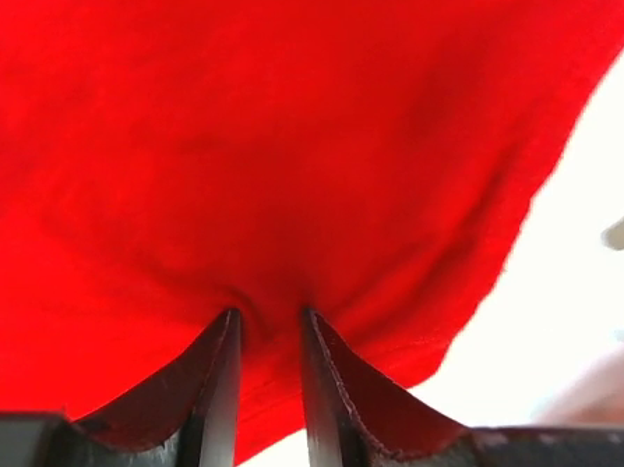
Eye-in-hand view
Query: Measure pixel (198, 417) to pixel (434, 378), straight line.
[A] 11.9 centimeters
[B] 18.9 centimeters
Result: A
Query: Need to know if pixel (198, 417) is further from the camera than pixel (126, 109).
[A] Yes
[B] No
Result: B
Query: Find how much deeper pixel (503, 278) is than pixel (246, 265) in this image.
[A] 3.4 centimeters
[B] 7.2 centimeters
[C] 2.3 centimeters
[D] 4.9 centimeters
Result: C
Query: Along the viewing direction, how far away is pixel (183, 57)?
[A] 10.3 centimeters
[B] 5.8 centimeters
[C] 3.2 centimeters
Result: A
Query: How far is pixel (246, 265) from pixel (126, 109)?
[A] 7.8 centimeters
[B] 13.3 centimeters
[C] 4.6 centimeters
Result: C
Query: Give me the depth of pixel (434, 378).
[A] 30.0 centimeters
[B] 17.8 centimeters
Result: B
